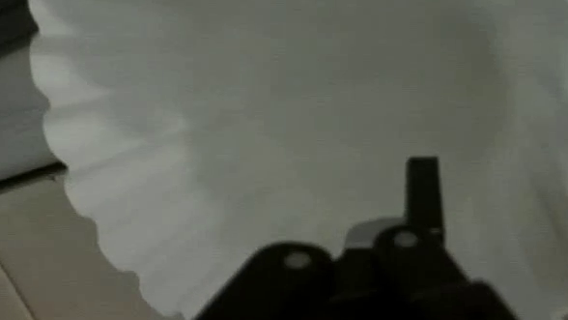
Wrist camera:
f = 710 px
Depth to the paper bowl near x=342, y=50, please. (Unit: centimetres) 20.5
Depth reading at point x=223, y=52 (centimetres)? 21.1
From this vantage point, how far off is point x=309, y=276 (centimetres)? 11.5
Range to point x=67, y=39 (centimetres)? 18.7
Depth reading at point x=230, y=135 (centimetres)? 22.0
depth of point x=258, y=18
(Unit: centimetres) 20.7
